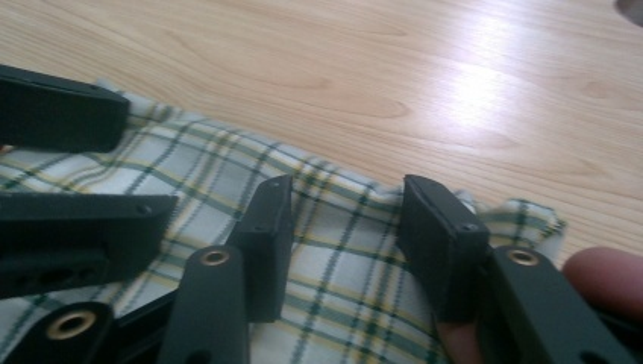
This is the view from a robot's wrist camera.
Q1. i need the depth for pixel [205, 141]
In centimeters, please. Number only.
A1. 11.5

Q2. Estimate how far from the lens pixel [150, 305] is. In centimeters, please. Number only.
A2. 6.2

Q3. Estimate the camera's range to pixel [528, 288]. In centimeters, please. Number only.
A3. 5.8

Q4. If I'm looking through this camera, how far away is pixel [573, 38]? In centimeters, please. Number only.
A4. 20.0

Q5. How far does pixel [82, 200] lie from the point of view of this shot? In centimeters, please. Number only.
A5. 6.4

Q6. Checking: how far is pixel [73, 52] from my camera right now? In centimeters, please. Number only.
A6. 17.2

Q7. Does pixel [167, 243] lie beyond 20 cm of the camera? Yes or no?
A7. No

Q8. How far are pixel [528, 288] and pixel [573, 38] from each other? In centimeters, please. Number only.
A8. 21.4

